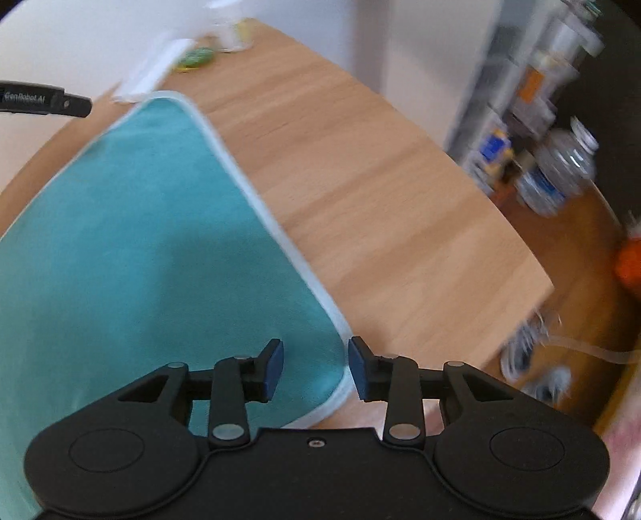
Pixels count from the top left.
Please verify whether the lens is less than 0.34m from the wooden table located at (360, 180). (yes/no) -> yes
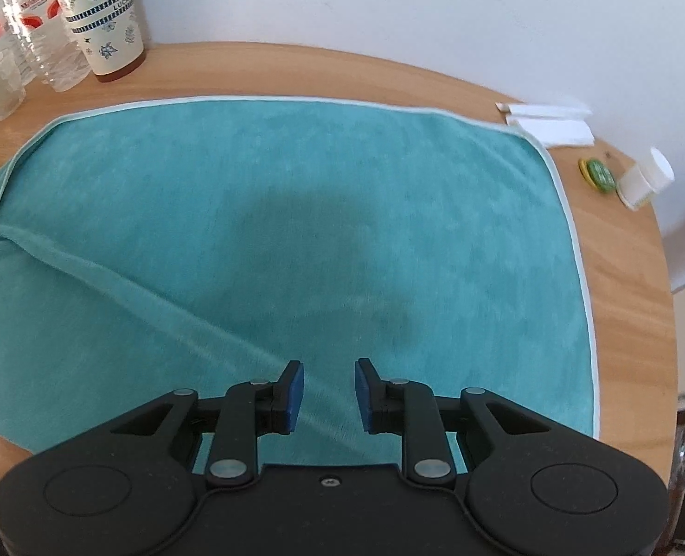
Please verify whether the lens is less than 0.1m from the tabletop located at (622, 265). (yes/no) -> no
